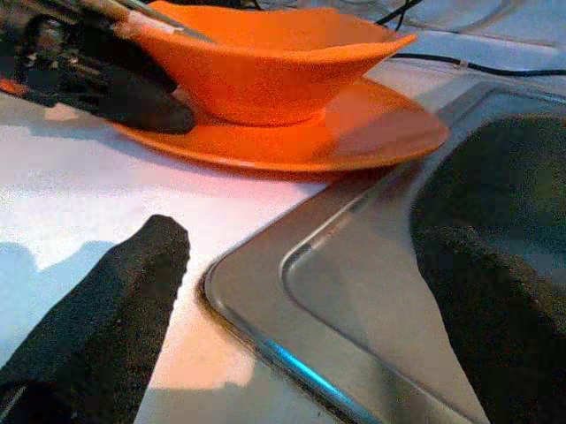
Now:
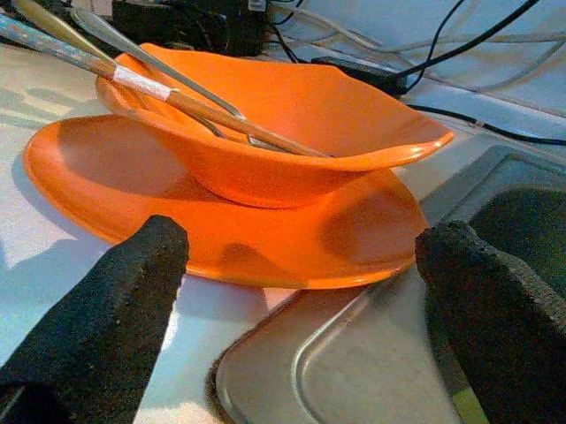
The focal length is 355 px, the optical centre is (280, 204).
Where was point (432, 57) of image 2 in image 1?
[411, 1]
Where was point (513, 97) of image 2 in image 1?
[495, 33]
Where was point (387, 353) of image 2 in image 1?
[371, 256]
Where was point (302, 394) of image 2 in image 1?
[288, 291]
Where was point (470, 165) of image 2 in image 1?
[454, 101]
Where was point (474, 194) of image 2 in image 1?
[458, 125]
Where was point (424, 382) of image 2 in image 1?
[407, 276]
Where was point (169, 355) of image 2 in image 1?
hidden
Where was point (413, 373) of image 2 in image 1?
[396, 270]
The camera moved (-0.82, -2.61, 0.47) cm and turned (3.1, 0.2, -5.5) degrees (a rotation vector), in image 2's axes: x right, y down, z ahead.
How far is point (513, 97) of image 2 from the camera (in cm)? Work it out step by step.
In image 1: (495, 33)
Lens distortion: small
Without the rotation = (495, 33) rotated by (-3.1, -0.2, 5.5) degrees = (503, 77)
Shift in y = 77 - 97 = -20 px
Pixels from centre = 77 - 204 = -127 px
Depth = (focal length × move down - pixels from centre × move ahead) / shift = (355 × (-2.61) - (-127) × 0.47) / (-20) = (-926.55 - (-59.69)) / (-20) = -866.86 / (-20) = 43.3 cm
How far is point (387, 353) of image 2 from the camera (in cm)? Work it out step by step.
In image 1: (371, 256)
Lens distortion: small
Without the rotation = (371, 256) rotated by (-3.1, -0.2, 5.5) degrees = (364, 284)
Shift in y = 284 - 353 = -69 px
Pixels from centre = 284 - 204 = 80 px
Depth = (focal length × move down - pixels from centre × move ahead) / shift = (355 × (-2.61) - 80 × 0.47) / (-69) = (-926.55 - 37.6) / (-69) = -964.15 / (-69) = 14.0 cm
